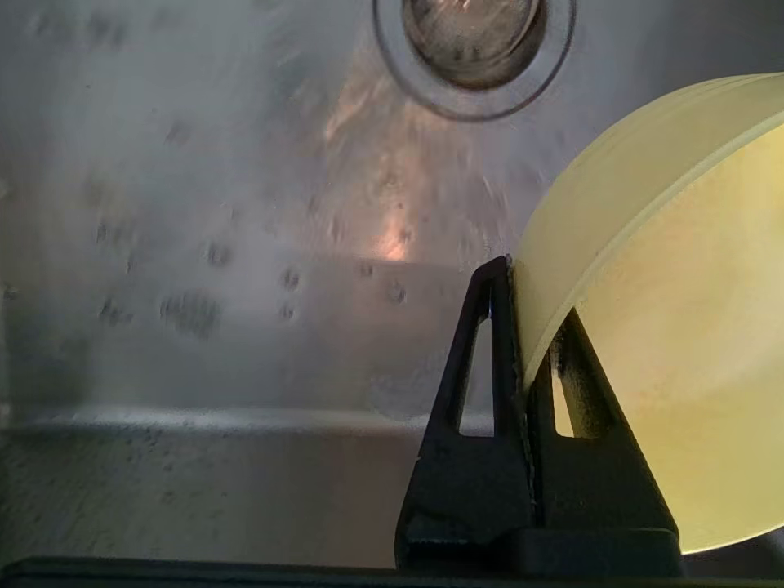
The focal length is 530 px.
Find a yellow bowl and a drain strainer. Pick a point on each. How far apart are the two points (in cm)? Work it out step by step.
Yellow bowl: at (774, 354), depth ≈ 18.4 cm
Drain strainer: at (474, 51), depth ≈ 29.1 cm
Gap in the image plane ≈ 18.5 cm
Depth gap = 29.1 - 18.4 = 10.7 cm
Total distance = sqrt(gap in the image plane^2 + depth gap^2) = sqrt(18.5^2 + 10.7^2) = 21.4 cm
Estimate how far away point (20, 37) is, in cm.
23.6
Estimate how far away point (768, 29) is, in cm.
32.8
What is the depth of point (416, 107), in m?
0.295
